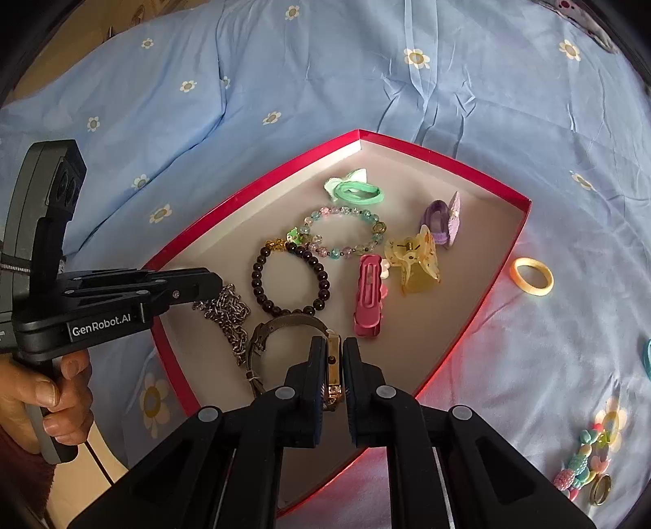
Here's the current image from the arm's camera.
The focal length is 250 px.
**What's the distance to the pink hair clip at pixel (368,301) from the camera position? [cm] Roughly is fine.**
15 centimeters

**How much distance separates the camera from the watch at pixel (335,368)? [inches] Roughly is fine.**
5 inches

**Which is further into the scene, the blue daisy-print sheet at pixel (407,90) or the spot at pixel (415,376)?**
the blue daisy-print sheet at pixel (407,90)

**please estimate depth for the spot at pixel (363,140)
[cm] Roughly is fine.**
27 centimeters

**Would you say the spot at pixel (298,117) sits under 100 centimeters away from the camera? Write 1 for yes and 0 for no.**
1

